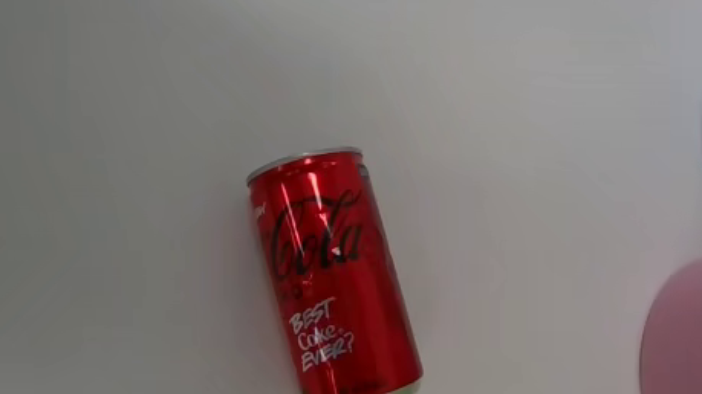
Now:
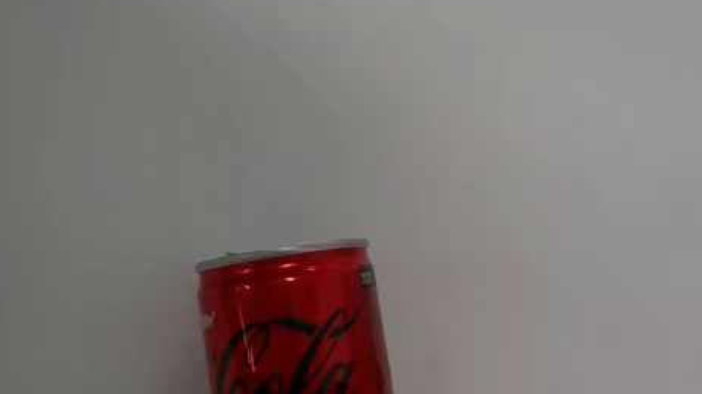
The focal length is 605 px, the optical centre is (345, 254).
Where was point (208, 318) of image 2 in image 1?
[260, 208]
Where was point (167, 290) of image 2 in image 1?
[223, 207]
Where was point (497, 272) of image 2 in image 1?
[460, 185]
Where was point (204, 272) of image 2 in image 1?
[252, 180]
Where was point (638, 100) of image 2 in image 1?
[555, 52]
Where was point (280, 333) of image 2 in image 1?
[311, 207]
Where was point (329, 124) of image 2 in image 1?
[325, 85]
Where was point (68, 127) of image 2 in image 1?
[144, 98]
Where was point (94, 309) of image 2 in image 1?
[175, 221]
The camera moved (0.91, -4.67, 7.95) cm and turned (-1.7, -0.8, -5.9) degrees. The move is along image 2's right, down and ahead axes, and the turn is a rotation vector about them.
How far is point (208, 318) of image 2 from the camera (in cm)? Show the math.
In image 1: (260, 208)
Lens distortion: small
With the camera's turn undone = (260, 208) rotated by (1.7, 0.8, 5.9) degrees = (274, 182)
Disparity in y = 182 - 318 = -136 px
Pixels from centre = 182 - 254 = -72 px
Depth = (focal length × move down - pixels from centre × move ahead) / disparity = (605 × (-4.67) - (-72) × 7.95) / (-136) = (-2825.35 - (-572.4)) / (-136) = -2252.95 / (-136) = 16.6 cm
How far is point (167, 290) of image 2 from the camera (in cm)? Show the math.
In image 1: (223, 207)
Lens distortion: small
With the camera's turn undone = (223, 207) rotated by (1.7, 0.8, 5.9) degrees = (238, 177)
Disparity in y = 177 - 290 = -113 px
Pixels from centre = 177 - 254 = -77 px
Depth = (focal length × move down - pixels from centre × move ahead) / disparity = (605 × (-4.67) - (-77) × 7.95) / (-113) = (-2825.35 - (-612.15)) / (-113) = -2213.2 / (-113) = 19.6 cm
